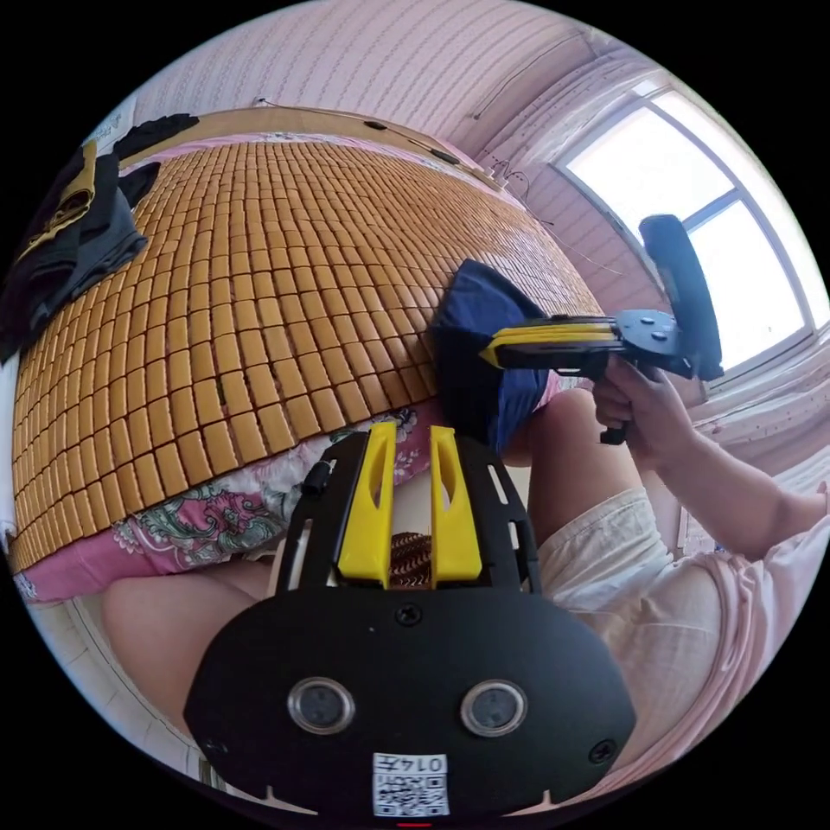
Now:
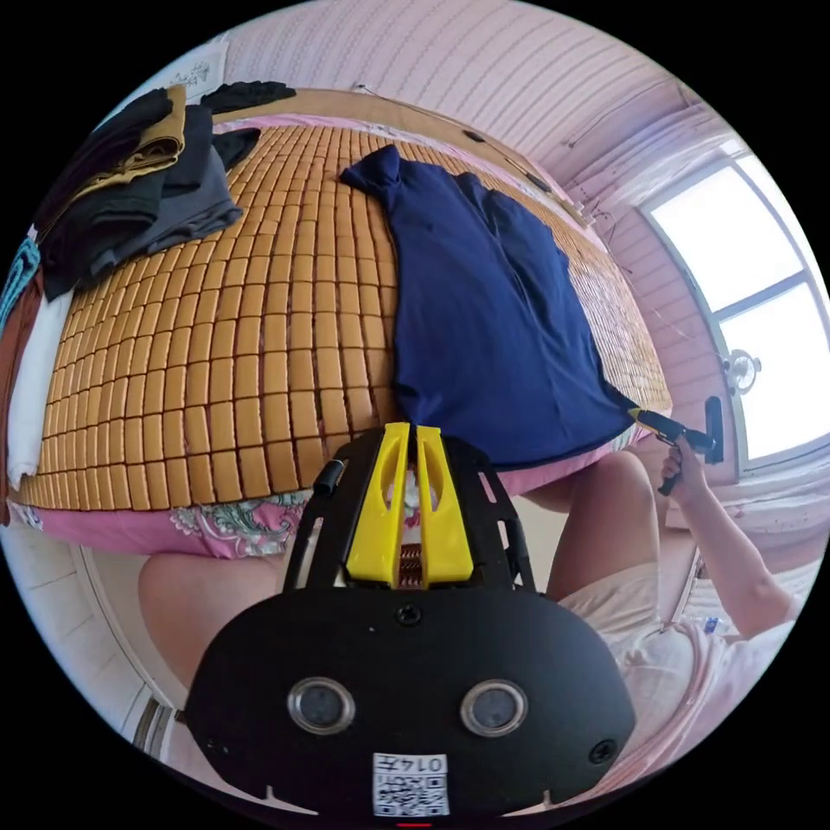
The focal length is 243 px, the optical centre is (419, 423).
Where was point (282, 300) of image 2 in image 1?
[182, 304]
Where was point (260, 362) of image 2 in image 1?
[168, 364]
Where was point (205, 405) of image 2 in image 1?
[124, 416]
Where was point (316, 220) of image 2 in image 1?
[211, 229]
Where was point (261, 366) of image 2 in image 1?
[169, 367]
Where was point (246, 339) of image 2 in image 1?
[154, 347]
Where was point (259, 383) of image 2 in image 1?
[165, 383]
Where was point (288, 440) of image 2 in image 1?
[197, 430]
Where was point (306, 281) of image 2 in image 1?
[203, 282]
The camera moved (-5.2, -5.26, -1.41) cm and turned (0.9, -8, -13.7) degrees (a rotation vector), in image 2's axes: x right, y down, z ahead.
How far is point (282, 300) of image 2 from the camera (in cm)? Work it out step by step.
Match in image 1: (182, 304)
Lens distortion: too large to triangulate
Depth ≈ 22.8 cm
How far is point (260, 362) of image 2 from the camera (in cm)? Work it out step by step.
Match in image 1: (168, 364)
Lens distortion: too large to triangulate
Depth ≈ 21.1 cm
